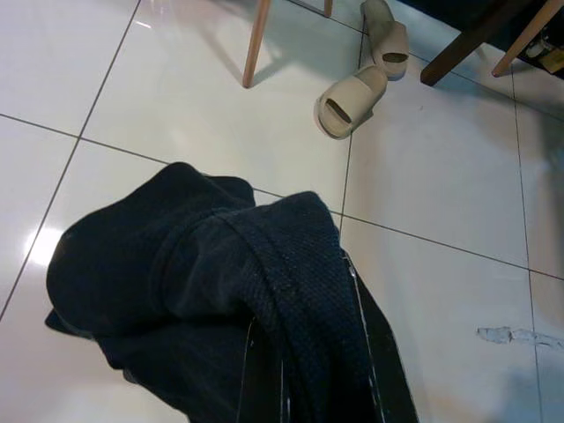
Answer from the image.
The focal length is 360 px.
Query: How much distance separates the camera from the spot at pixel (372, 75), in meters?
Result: 0.967
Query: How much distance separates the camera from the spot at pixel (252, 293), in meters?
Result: 0.069
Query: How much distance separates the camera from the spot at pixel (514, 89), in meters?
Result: 1.199
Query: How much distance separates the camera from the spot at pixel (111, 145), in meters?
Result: 0.748
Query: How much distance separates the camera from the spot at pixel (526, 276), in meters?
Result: 0.974
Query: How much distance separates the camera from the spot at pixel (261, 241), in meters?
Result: 0.076
